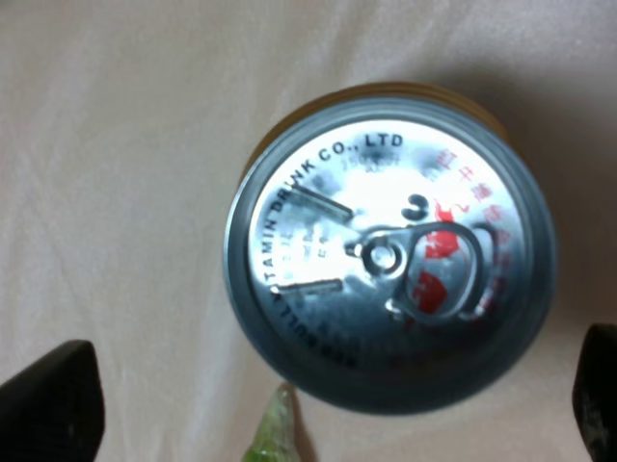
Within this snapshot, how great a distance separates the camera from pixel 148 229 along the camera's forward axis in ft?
0.650

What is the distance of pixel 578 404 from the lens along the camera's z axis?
0.123 meters

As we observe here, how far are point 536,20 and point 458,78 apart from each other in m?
0.025

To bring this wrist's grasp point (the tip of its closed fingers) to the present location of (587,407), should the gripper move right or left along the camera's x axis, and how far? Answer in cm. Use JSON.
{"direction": "right", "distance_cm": 5.2}

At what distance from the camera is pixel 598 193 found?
6.56 inches

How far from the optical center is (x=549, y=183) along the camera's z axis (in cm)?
16.9

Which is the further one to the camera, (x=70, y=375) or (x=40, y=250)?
(x=40, y=250)

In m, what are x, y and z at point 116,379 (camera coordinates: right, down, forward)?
(-0.068, 0.050, 0.203)

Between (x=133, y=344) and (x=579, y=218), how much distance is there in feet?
0.481

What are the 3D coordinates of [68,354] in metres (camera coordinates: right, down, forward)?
(-0.046, 0.023, 0.112)

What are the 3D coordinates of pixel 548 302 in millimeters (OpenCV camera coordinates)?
(45, 13, 113)

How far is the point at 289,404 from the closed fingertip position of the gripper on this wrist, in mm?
68

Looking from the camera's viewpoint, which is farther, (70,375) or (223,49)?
(223,49)

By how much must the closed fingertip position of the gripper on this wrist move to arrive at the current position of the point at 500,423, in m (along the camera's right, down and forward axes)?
(0.053, 0.027, 0.053)

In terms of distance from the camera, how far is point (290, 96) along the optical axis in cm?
18.4

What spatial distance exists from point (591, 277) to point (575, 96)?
52 millimetres

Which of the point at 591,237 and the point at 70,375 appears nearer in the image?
the point at 70,375

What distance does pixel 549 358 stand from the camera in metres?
0.173

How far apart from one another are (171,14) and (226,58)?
0.024 m

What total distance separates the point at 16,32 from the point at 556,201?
184 millimetres

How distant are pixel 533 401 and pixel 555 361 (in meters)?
0.014

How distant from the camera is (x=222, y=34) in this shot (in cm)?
18.6

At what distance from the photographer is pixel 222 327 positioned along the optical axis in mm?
188

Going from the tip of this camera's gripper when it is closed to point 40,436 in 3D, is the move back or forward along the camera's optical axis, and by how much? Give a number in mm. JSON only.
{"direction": "back", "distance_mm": 25}

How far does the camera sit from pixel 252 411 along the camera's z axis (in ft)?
0.621
